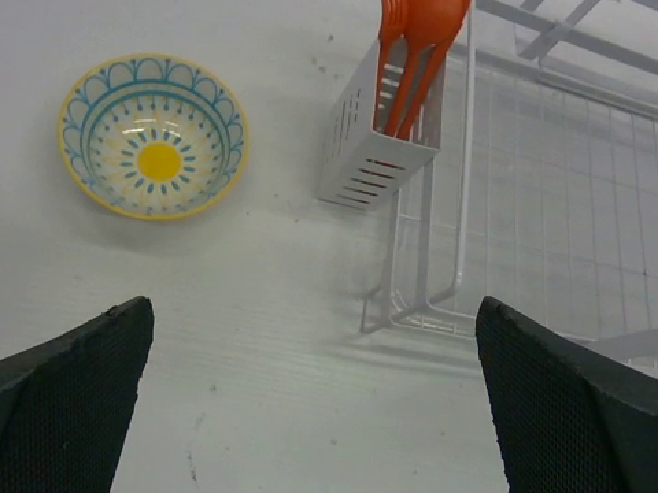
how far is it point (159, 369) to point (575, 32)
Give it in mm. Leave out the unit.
416

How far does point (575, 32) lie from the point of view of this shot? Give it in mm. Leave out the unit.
433

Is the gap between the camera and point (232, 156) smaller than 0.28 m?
no

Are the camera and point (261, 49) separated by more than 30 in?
no

